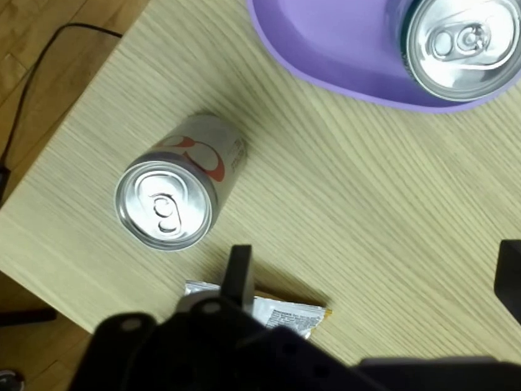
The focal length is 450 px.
### With the silver Coke can at pixel <168, 202> as the goal, is the required motion of the upright green can at pixel <469, 43> to the left or to the right in the image?
left

### Given that the purple tray at pixel <323, 46> won't move, must the silver Coke can at pixel <168, 202> go left or right to reach it?
right

### Given a 30 mm finger opening, is the silver Coke can at pixel <168, 202> too wide? Write 1 for yes and 0 for no.
1

### Does moving the upright green can at pixel <469, 43> to where the purple tray at pixel <323, 46> is mean moving it farther from the camera or closer to the camera?
farther

### Should the purple tray at pixel <323, 46> go down or up in the frame in order to reach the silver Coke can at pixel <168, 202>?
down

